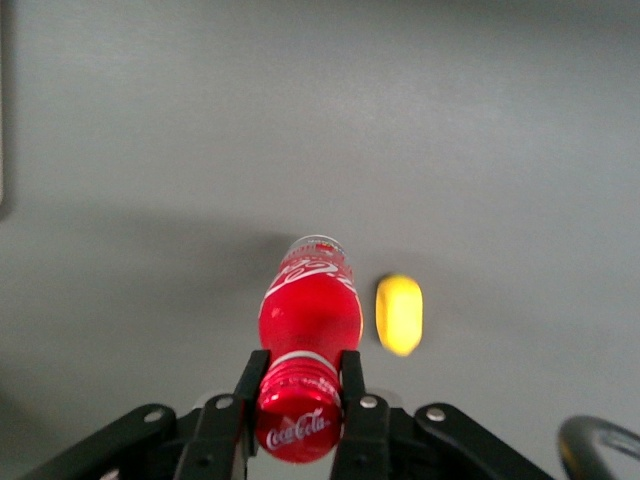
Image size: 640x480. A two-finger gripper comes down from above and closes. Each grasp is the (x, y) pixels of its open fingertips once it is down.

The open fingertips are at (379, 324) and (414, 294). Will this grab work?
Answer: No

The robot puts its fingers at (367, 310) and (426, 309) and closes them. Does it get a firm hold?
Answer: Yes

